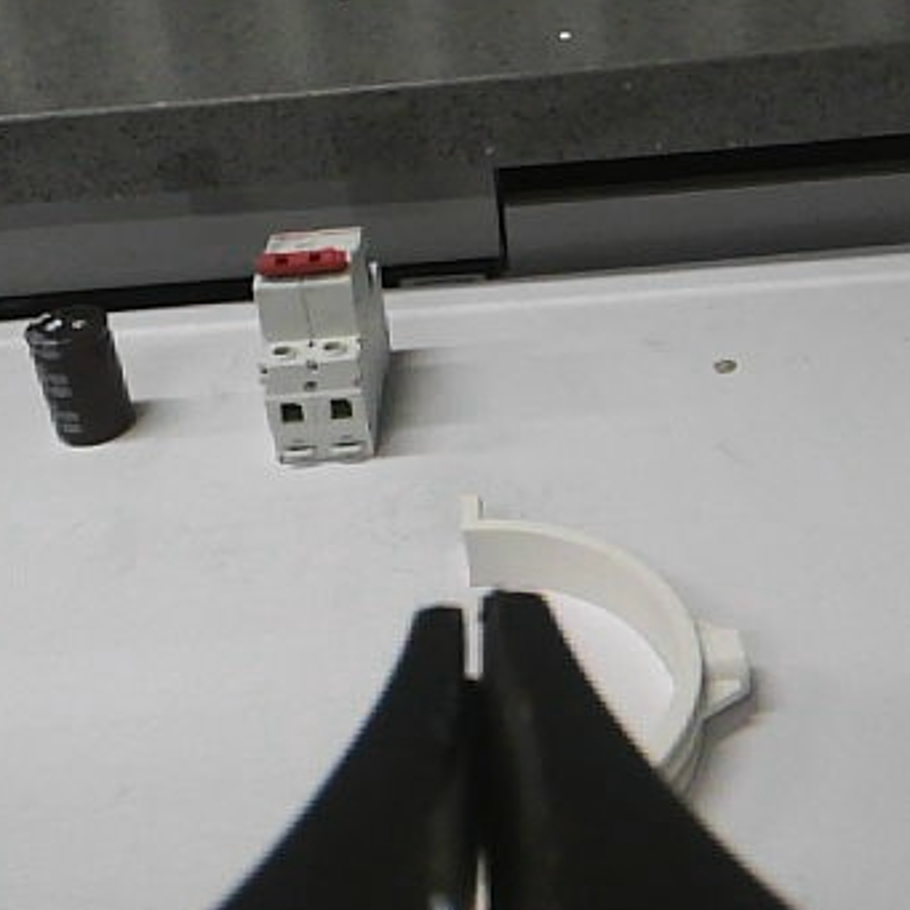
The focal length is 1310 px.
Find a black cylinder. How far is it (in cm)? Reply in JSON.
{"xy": [81, 377], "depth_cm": 48.8}
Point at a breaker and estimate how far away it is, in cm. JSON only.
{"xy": [321, 348], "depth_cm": 45.9}
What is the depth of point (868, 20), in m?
0.542
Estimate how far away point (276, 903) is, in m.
0.070
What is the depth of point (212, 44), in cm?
61.4
